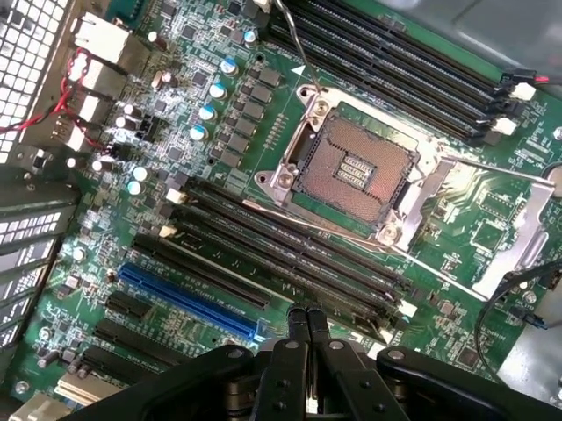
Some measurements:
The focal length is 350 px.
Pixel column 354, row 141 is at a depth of 0.20 m.
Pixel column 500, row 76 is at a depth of 0.19 m.
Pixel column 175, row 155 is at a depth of 0.21 m.
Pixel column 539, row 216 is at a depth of 0.15 m.
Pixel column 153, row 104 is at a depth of 0.20 m.
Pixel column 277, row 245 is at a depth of 0.21 m.
